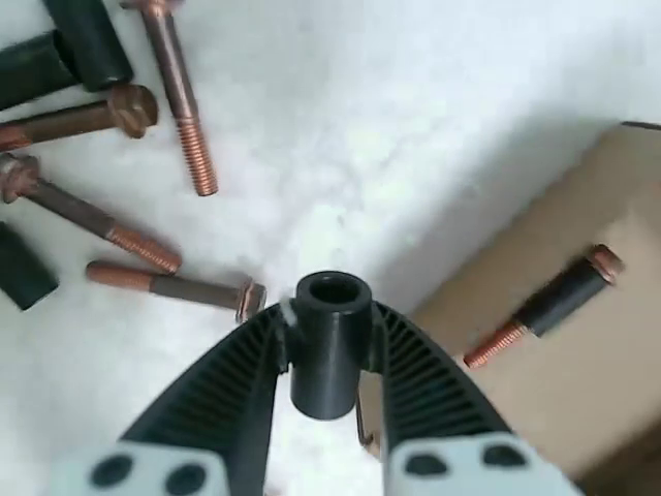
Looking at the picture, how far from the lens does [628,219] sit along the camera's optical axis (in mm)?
182

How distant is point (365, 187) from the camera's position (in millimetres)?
181

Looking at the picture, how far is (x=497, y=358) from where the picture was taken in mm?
208

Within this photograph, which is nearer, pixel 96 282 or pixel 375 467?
pixel 96 282

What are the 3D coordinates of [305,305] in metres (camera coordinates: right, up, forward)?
(-0.009, -0.014, 0.115)

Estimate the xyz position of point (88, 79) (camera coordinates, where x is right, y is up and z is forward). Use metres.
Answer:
(-0.084, 0.056, 0.156)

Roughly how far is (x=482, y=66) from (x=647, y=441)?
7.80 inches

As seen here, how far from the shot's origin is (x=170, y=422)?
0.282 ft

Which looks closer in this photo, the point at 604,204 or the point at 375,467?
the point at 604,204

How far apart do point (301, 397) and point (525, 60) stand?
0.441ft

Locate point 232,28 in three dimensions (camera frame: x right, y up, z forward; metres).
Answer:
(-0.037, 0.075, 0.160)

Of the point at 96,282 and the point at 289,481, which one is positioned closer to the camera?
the point at 96,282

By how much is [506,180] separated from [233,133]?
0.345ft

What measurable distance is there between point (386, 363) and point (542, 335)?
109mm

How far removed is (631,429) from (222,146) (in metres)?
0.229

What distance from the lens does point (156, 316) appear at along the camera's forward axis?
8.07 inches

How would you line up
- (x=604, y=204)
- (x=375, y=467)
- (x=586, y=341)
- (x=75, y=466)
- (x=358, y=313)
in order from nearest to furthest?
(x=75, y=466) < (x=358, y=313) < (x=604, y=204) < (x=586, y=341) < (x=375, y=467)

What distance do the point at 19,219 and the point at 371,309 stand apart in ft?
0.512

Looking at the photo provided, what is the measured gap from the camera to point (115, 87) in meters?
0.158

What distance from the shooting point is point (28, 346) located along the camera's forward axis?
210 millimetres

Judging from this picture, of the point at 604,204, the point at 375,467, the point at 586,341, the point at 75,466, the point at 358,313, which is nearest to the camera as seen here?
the point at 75,466

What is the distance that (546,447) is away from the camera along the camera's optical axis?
0.227 metres

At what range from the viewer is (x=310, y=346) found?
118 mm
